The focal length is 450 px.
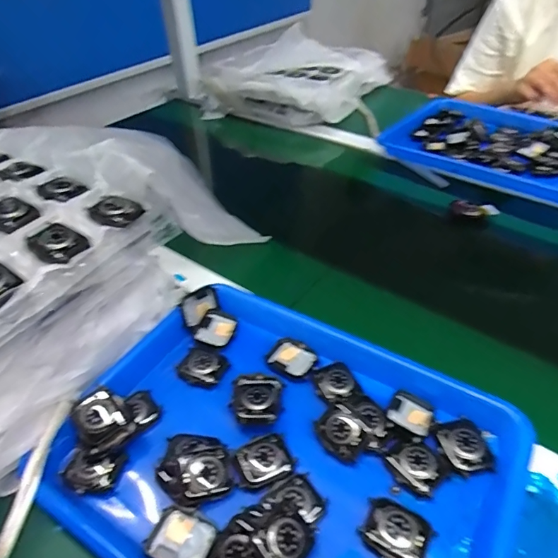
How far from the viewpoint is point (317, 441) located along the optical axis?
36.3cm

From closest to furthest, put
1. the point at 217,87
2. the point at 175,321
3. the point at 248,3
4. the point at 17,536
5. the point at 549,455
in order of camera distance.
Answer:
1. the point at 17,536
2. the point at 549,455
3. the point at 175,321
4. the point at 217,87
5. the point at 248,3

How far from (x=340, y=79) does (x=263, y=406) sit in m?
0.681

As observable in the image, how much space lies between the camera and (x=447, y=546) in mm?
309

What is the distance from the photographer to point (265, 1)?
154.2cm

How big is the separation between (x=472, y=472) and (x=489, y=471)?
12 millimetres

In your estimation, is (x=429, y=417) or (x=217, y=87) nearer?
(x=429, y=417)

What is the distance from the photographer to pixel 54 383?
0.364 meters

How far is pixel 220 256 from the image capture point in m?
0.548

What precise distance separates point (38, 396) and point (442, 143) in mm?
661

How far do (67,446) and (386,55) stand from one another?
2664 mm

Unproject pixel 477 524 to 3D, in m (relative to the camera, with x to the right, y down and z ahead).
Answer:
(0.139, 0.172, 0.313)

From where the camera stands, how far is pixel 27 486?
32.0 centimetres

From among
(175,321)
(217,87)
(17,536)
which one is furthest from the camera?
(217,87)

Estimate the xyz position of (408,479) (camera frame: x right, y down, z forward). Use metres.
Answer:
(0.097, 0.151, 0.334)

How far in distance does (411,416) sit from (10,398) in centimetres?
31.8

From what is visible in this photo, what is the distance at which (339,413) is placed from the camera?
14.26 inches

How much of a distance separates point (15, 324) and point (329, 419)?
24.6cm

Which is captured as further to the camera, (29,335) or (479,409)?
(479,409)

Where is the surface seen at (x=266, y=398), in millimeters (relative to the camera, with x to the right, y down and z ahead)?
(-10, 101, 376)

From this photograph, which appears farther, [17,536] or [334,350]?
[334,350]

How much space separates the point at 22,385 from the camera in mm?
344

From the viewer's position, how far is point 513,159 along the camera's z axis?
0.657 meters
